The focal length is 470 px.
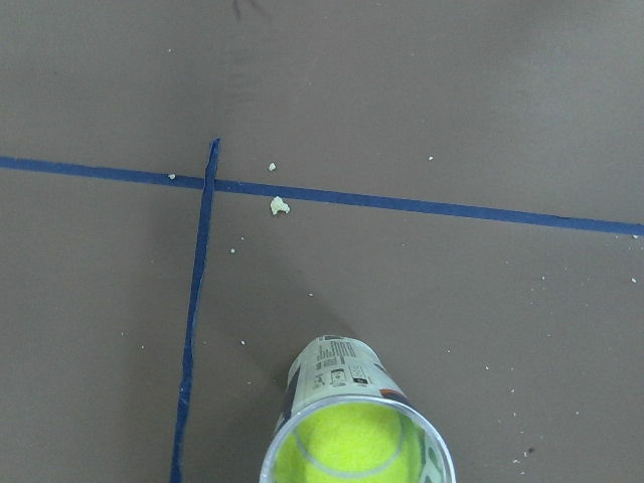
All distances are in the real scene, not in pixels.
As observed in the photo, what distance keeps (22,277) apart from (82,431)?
139mm

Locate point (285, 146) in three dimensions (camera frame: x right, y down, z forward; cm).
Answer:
(-3.2, -8.4, 40.2)

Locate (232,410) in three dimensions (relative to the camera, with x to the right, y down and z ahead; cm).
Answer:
(-7.4, 13.9, 38.9)

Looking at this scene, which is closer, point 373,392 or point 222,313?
point 373,392

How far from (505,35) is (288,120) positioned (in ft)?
0.67

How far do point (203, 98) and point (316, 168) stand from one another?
115mm

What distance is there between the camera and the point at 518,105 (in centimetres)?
40.4

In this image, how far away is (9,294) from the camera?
395 mm

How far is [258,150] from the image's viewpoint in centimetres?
40.2

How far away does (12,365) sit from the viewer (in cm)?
39.1

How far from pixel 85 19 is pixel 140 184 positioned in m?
0.15

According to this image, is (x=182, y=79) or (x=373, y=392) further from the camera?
(x=182, y=79)

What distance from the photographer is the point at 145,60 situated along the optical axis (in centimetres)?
40.6

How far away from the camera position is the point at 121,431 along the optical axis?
0.39 m

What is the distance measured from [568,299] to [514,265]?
0.05 meters

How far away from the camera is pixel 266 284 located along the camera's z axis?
396 mm

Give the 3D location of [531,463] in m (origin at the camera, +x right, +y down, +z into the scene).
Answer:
(0.174, 0.183, 0.387)

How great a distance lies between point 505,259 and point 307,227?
0.560 feet

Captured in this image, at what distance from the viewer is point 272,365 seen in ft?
1.28

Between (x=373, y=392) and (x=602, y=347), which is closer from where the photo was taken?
(x=373, y=392)

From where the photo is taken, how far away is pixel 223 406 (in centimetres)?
39.0
